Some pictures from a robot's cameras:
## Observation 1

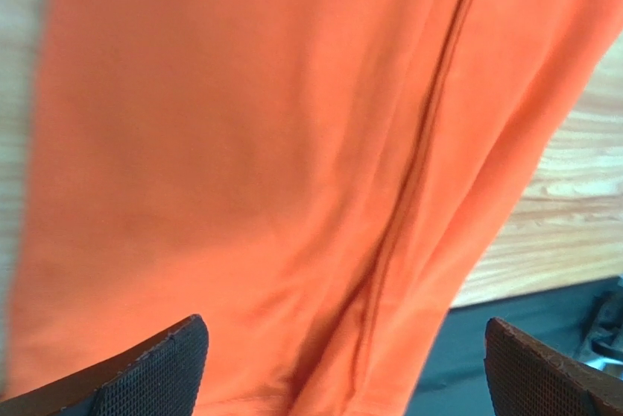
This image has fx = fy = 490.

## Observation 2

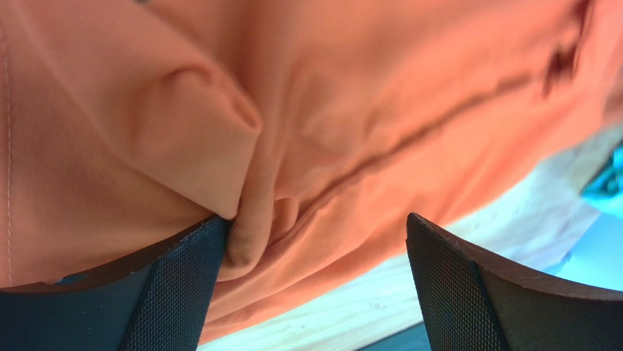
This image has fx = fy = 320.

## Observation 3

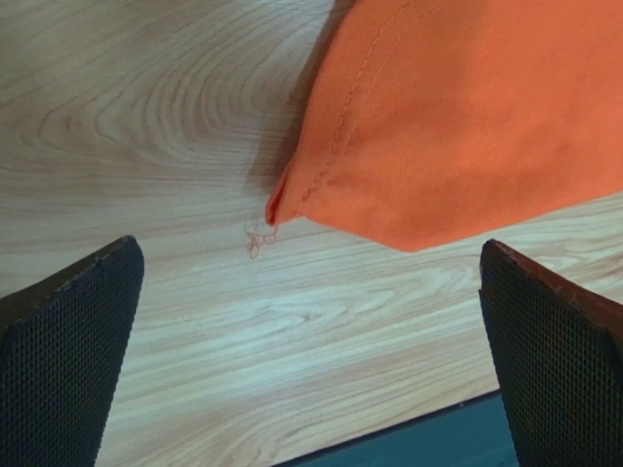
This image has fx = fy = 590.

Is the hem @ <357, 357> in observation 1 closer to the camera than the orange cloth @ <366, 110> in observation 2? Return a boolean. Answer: false
